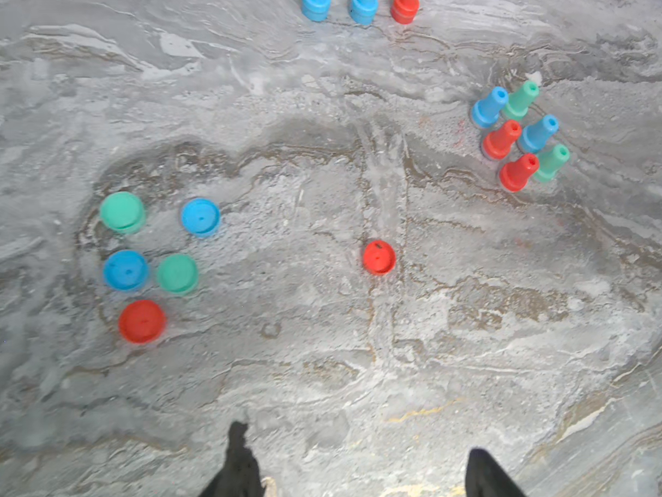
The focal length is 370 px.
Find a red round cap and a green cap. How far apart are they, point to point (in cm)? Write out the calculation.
Red round cap: pixel (143, 319), depth ≈ 23.6 cm
Green cap: pixel (176, 272), depth ≈ 25.1 cm
Offset across the image ≈ 3.1 cm
Depth offset = 25.1 − 23.6 = 1.5 cm
Distance = √(offset across the image² + depth offset²) = √(3.1² + 1.5²) = 3.4 cm
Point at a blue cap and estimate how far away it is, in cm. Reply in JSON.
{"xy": [125, 270], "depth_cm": 24.4}
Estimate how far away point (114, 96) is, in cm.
27.9
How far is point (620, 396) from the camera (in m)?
0.318
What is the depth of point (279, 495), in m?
0.235
